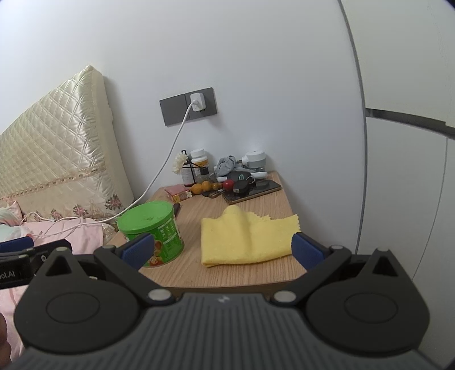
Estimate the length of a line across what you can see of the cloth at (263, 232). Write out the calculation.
Actual size ≈ 15.5 cm
Edges: (200, 237), (300, 230)
Size in pixels = √((300 - 200)² + (237 - 230)²) = 100 px
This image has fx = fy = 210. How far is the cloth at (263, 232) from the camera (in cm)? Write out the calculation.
Depth = focal length × actual size / size in pixels = 210 × 15.5 / 100 = 32.5 cm
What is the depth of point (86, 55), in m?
0.535
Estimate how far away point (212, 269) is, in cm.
28.0
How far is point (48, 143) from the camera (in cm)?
52.9
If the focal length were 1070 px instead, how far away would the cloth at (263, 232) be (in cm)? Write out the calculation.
Depth = focal length × actual size / size in pixels = 1070 × 15.5 / 100 = 165.8 cm
